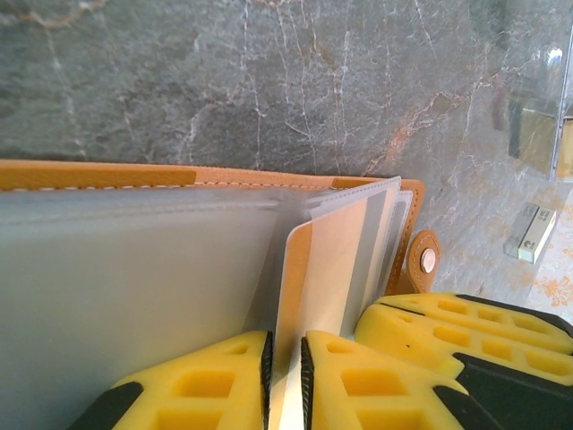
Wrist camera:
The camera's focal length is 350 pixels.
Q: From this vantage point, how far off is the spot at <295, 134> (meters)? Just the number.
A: 0.088
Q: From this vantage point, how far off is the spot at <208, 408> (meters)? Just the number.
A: 0.058
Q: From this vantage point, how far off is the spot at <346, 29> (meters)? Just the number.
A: 0.089
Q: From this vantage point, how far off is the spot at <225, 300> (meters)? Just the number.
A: 0.080
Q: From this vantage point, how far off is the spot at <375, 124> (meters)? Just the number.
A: 0.111
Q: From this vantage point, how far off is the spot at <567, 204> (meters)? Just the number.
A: 0.550
